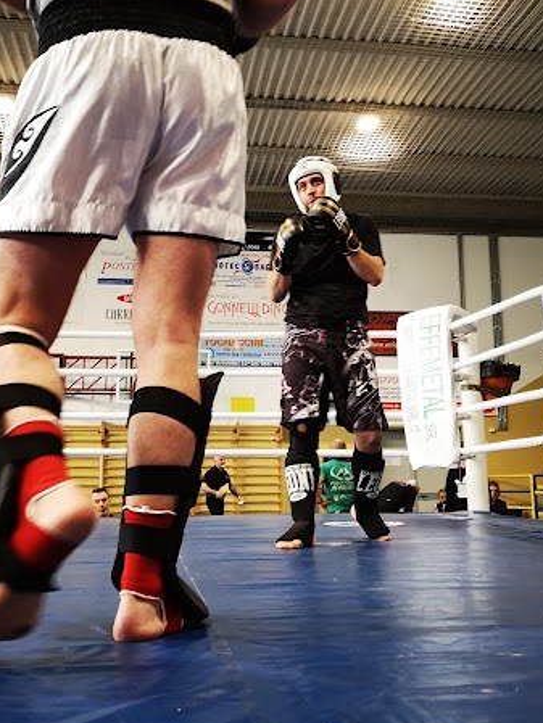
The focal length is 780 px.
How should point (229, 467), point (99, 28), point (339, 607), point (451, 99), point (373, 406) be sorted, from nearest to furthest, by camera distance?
1. point (99, 28)
2. point (339, 607)
3. point (373, 406)
4. point (451, 99)
5. point (229, 467)

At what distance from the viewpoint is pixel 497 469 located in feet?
33.4

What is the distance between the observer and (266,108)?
797cm

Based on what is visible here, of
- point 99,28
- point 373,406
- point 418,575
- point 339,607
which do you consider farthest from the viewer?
point 373,406

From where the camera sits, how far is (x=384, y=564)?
179cm

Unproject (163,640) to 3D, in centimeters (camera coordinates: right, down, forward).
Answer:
(-13, 34, 96)

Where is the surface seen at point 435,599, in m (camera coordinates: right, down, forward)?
(0.26, 0.38, 1.27)

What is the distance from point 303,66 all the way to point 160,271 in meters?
6.90

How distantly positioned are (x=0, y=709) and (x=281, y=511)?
8612 mm

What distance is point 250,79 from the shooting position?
7538 millimetres

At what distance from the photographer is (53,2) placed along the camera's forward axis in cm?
103

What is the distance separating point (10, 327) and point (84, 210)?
17 cm

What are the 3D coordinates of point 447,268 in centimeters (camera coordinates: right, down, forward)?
(231, -123, 1036)

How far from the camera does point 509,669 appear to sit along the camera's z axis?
2.63 ft

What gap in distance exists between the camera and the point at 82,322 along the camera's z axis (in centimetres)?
934

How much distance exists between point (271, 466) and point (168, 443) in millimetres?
8678

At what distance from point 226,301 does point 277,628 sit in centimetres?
877

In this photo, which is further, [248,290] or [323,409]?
[248,290]

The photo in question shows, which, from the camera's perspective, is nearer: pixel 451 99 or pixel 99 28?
pixel 99 28

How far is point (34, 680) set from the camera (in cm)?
75

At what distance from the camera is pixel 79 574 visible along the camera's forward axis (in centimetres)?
157

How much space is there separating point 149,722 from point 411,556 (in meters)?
1.43

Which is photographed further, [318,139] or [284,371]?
[318,139]
